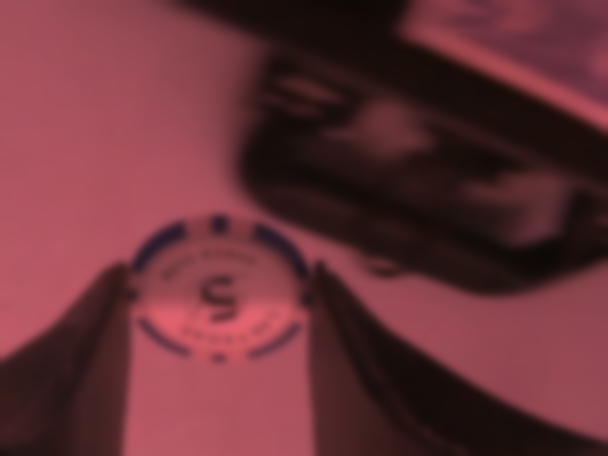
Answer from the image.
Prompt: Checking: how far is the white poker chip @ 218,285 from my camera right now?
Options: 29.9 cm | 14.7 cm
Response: 14.7 cm

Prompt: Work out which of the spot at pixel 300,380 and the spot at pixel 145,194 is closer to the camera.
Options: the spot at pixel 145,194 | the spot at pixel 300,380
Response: the spot at pixel 145,194

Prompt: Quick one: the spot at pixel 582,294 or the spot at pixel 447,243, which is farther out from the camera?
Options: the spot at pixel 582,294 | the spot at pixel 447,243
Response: the spot at pixel 582,294

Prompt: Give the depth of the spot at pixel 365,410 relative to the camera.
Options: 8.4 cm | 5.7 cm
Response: 8.4 cm

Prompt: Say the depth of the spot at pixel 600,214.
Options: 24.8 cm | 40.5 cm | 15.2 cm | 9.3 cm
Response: 24.8 cm

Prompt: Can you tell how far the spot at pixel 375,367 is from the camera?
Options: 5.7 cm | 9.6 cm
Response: 9.6 cm

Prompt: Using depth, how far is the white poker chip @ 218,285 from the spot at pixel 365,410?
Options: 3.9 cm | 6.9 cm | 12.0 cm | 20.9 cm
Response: 6.9 cm

